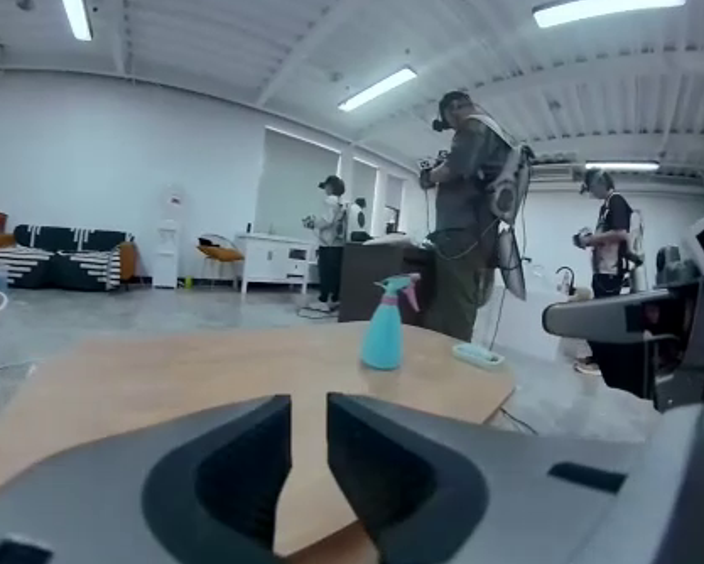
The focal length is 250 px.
what depth is the spot at pixel column 389, row 271 at
(Unit: centimetres) A rough figure will do. -> 135 cm or so.
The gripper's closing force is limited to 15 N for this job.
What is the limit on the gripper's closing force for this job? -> 15 N
What depth would a depth sensor at the camera report for the spot at pixel column 510, row 244? (Unit: centimetres) A rough figure will do. -> About 122 cm.
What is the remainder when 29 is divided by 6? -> The remainder is 5.
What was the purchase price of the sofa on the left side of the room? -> The price of the sofa cannot be determined from the photo.
What's the z-distance of the person near column 461, row 233 from the camera? (Unit: centimetres) A rough figure will do. -> Maybe 125 cm.
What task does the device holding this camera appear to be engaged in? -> Possibly tabletop object handling
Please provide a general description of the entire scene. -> The photo shows a bright indoor room with pale walls, ceiling lights and a wooden tabletop in the foreground, viewed past the dark jaws of a gripper. A spray bottle stands on the tabletop. Several people wearing caps and carrying gear on their backs stand at other work surfaces, and a patterned sofa is visible on the left.
